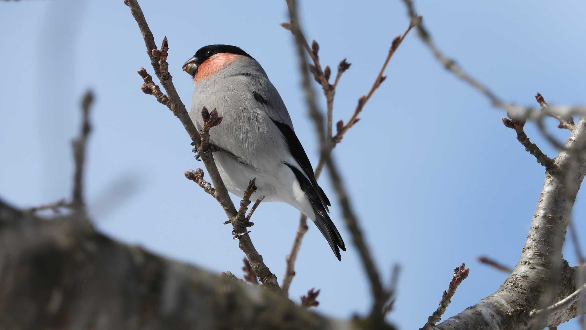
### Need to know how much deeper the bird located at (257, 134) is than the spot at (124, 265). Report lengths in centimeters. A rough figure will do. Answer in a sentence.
From the viewpoint, the bird located at (257, 134) is farther than the spot at (124, 265) by approximately 19 cm.

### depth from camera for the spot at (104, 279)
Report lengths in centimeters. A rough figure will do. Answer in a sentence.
From the lens, the spot at (104, 279) is about 19 cm away.

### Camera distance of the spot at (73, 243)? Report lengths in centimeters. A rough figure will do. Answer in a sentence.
From the viewpoint of this photo, the spot at (73, 243) is 19 cm away.

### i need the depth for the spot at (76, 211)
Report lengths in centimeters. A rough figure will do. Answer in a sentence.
The z-distance from the camera to the spot at (76, 211) is 19 cm.

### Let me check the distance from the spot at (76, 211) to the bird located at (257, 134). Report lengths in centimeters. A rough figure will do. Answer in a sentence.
As the crow flies, the spot at (76, 211) to the bird located at (257, 134) is 20 cm.

